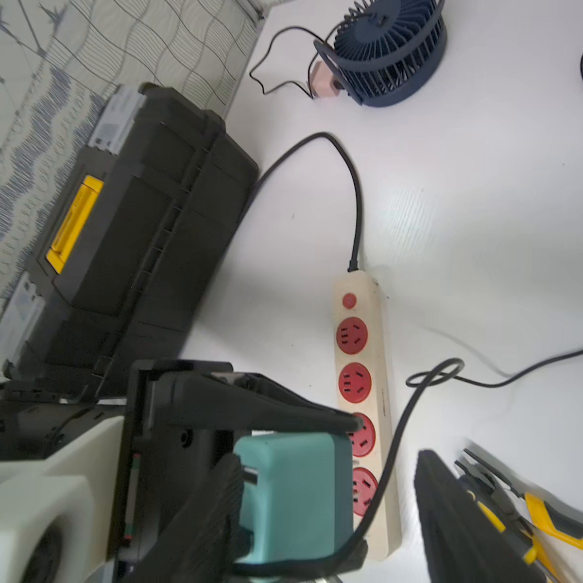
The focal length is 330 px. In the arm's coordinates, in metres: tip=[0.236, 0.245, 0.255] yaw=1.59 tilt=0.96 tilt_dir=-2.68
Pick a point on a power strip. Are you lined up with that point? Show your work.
Power strip: at (361, 385)
Spot straight below the gripper: (473, 439)
Error right in the picture ≈ -0.093 m
Error up in the picture ≈ 0.045 m
Picture right, in the arm's axes = (cos(yaw), sin(yaw)) = (cos(1.59), sin(1.59)) = (-0.019, 1.000)
Picture up, in the arm's axes = (-sin(yaw), cos(yaw)) = (-1.000, -0.019)
Move = error right × picture right + error up × picture up = -0.093 × (-0.019, 1.000) + 0.045 × (-1.000, -0.019) = (-0.043, -0.094) m
Target = tip + move = (0.236, 0.245) + (-0.043, -0.094) = (0.193, 0.151) m
Length of the move = √((-0.043)² + (-0.094)²) = 0.103 m
Lined up (within 0.02 m)? 0.103 ≥ 0.02, so no
